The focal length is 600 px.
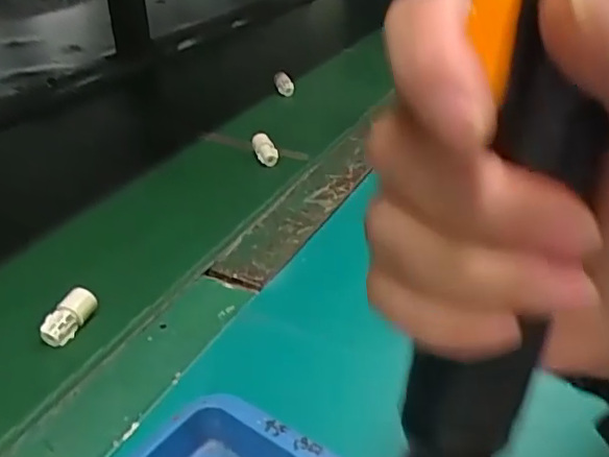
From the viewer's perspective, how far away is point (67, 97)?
0.799 metres

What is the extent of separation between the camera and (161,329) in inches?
15.78

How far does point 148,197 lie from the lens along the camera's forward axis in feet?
2.060

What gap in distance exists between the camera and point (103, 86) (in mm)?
817

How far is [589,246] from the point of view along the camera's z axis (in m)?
0.129

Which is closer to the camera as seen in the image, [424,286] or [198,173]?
[424,286]

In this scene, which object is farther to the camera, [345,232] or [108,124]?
[108,124]

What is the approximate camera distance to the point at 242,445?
0.317 metres

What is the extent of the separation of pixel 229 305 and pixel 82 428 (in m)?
0.127

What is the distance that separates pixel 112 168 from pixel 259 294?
20.45 inches

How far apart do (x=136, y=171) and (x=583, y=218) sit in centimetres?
82.0

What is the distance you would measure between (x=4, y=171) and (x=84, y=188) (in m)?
0.107

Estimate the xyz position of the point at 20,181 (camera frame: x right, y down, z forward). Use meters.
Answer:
(-0.382, -0.064, 0.809)

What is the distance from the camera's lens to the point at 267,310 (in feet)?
1.362

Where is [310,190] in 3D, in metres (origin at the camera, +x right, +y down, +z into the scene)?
(0.005, -0.036, 0.563)

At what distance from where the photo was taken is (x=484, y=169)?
0.126 meters

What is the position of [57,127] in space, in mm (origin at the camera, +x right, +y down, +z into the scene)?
(-333, -136, 811)

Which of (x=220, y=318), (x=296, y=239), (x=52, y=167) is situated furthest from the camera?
(x=52, y=167)

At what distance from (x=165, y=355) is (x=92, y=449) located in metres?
0.075

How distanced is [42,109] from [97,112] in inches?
2.82

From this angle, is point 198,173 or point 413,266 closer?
point 413,266

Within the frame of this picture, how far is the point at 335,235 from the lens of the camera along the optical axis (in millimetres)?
498

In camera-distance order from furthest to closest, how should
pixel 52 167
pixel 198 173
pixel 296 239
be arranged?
pixel 52 167, pixel 198 173, pixel 296 239
